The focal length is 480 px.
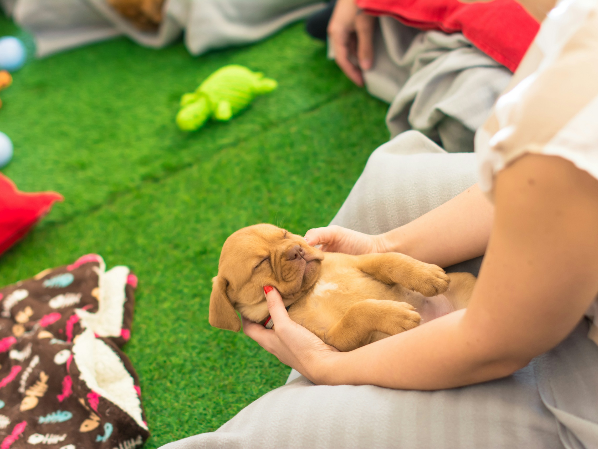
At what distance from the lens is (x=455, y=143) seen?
2.28m

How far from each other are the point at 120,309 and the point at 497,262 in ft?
6.39

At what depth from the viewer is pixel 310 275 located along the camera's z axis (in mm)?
1717

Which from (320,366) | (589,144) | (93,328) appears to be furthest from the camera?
(93,328)

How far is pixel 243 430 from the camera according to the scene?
137 centimetres

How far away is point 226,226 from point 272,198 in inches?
11.9

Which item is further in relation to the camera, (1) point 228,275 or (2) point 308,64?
(2) point 308,64

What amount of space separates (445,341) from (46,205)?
255cm

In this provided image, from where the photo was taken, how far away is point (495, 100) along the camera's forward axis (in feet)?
6.96

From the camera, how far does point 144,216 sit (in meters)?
2.80

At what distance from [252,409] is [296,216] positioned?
48.5 inches

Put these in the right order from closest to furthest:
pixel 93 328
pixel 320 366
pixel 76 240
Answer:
pixel 320 366 < pixel 93 328 < pixel 76 240

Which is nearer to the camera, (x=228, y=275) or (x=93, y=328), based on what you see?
(x=228, y=275)

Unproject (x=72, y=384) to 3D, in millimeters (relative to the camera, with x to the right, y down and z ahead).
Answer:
(-927, 653, 1946)

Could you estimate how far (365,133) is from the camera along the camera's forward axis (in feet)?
9.38

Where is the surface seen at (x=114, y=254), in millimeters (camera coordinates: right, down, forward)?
(-1034, 167, 2666)

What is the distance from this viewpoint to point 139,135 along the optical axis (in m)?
3.28

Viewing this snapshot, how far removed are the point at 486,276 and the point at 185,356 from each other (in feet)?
5.36

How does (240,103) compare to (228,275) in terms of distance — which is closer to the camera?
(228,275)

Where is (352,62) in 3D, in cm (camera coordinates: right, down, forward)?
(34, -104, 310)

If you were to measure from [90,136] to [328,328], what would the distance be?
255 cm

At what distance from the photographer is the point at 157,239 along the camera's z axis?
2.68 metres

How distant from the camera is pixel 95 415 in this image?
1.90m
